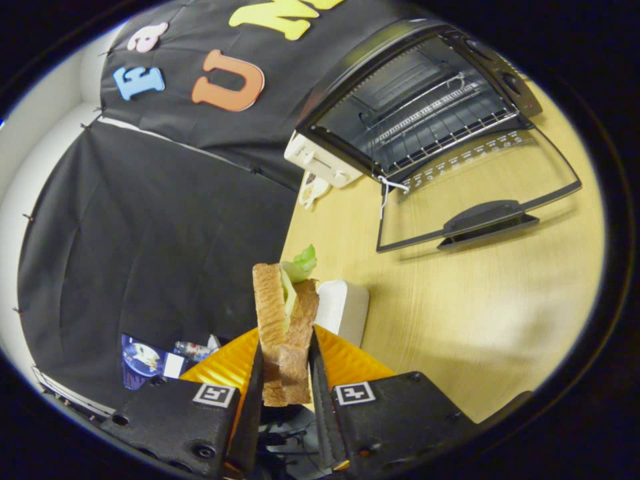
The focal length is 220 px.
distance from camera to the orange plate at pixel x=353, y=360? 95 mm or so.
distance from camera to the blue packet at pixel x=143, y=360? 508 mm or so.
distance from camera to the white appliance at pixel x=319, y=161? 399 mm or so.
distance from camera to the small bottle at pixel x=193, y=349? 771 mm or so.
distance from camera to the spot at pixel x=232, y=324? 1024 mm or so.
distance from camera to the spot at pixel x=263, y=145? 817 mm or so.
